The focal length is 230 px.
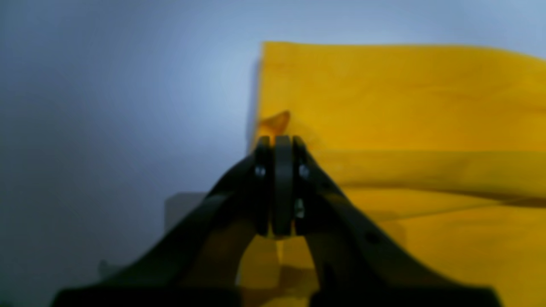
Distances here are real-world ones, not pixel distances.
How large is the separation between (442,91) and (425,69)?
2.0 centimetres

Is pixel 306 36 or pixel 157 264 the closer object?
pixel 157 264

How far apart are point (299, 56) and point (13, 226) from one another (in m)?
0.293

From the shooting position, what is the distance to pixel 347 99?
165 millimetres

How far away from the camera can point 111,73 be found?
0.632 feet

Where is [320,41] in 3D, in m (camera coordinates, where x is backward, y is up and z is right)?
(-0.169, 0.084, 0.031)

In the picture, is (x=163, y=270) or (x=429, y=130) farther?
(x=429, y=130)

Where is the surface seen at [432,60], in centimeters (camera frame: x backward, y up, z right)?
(-16.1, 6.7, 10.8)

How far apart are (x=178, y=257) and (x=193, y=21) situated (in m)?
0.188

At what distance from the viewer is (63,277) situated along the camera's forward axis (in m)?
0.200

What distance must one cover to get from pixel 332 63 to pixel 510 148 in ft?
0.449

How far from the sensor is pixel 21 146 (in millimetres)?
203

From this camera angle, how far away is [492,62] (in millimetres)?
156

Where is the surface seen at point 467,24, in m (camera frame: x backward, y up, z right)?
(-0.156, 0.090, 0.130)

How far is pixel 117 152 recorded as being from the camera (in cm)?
19.1

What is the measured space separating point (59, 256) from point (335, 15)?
0.992 feet

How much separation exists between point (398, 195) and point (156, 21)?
0.227 m

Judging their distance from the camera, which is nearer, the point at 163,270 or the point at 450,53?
the point at 163,270

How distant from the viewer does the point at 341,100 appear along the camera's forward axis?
165mm

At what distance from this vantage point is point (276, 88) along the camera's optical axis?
171 millimetres

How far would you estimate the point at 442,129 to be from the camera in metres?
0.164
